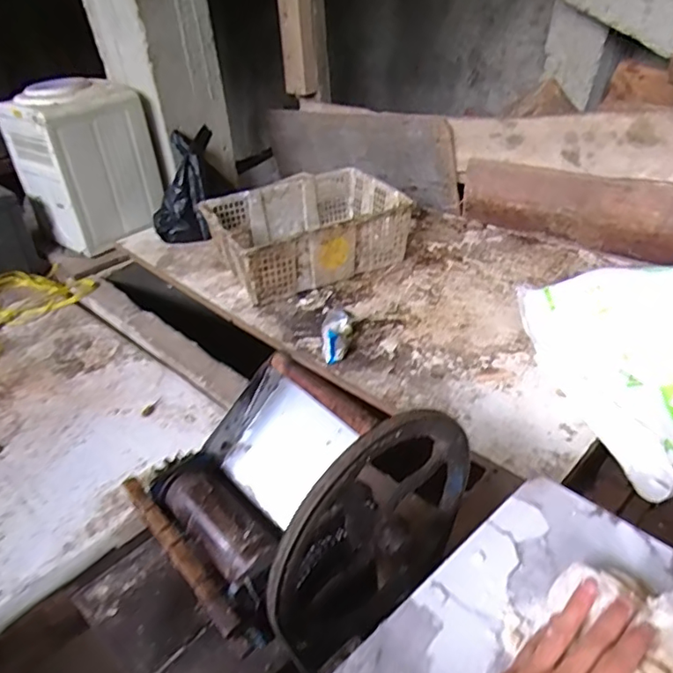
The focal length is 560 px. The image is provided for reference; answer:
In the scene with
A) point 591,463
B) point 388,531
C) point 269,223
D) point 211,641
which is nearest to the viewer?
point 388,531

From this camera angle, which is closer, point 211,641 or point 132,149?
point 211,641

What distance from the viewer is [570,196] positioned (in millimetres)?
1449

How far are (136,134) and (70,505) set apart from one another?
1117 millimetres

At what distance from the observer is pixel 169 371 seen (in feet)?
3.873

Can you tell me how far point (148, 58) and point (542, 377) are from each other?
55.64 inches

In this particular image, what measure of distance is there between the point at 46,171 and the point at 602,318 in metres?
1.446

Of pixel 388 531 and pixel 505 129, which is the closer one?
pixel 388 531

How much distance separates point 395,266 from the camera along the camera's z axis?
1.430 meters

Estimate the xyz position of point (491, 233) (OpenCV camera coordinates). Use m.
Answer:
(0.434, -0.288, 1.558)

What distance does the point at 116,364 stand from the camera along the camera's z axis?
122.1cm

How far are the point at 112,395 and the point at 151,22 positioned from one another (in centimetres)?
112.3

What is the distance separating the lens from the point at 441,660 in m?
0.439

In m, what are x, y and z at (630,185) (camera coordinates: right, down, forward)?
(0.716, -0.368, 1.354)

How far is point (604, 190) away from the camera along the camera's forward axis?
1.395 meters

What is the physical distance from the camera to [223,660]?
2.191 feet

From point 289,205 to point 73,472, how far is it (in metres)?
0.906

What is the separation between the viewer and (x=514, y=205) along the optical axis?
153.9cm

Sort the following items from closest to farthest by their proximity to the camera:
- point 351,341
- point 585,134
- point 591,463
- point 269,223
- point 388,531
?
point 388,531 → point 591,463 → point 351,341 → point 585,134 → point 269,223

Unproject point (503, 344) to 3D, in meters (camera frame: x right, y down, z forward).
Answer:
(0.341, 0.017, 1.132)

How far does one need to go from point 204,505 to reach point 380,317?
29.45 inches

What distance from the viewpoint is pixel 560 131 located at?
4.589ft

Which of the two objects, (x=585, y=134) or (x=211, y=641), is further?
(x=585, y=134)
